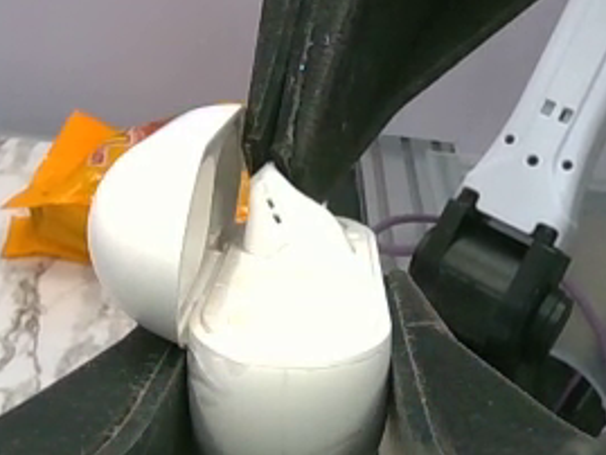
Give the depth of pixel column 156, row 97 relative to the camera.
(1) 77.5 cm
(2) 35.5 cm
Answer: (1) 77.5 cm
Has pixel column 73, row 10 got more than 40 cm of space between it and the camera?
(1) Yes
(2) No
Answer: (1) Yes
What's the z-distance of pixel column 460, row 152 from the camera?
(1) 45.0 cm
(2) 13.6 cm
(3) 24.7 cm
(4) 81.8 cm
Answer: (4) 81.8 cm
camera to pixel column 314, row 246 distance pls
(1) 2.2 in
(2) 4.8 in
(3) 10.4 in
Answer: (2) 4.8 in
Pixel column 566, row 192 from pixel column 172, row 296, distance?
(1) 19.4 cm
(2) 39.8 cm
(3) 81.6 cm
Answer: (2) 39.8 cm
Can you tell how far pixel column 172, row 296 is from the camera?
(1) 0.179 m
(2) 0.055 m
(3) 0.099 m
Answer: (3) 0.099 m
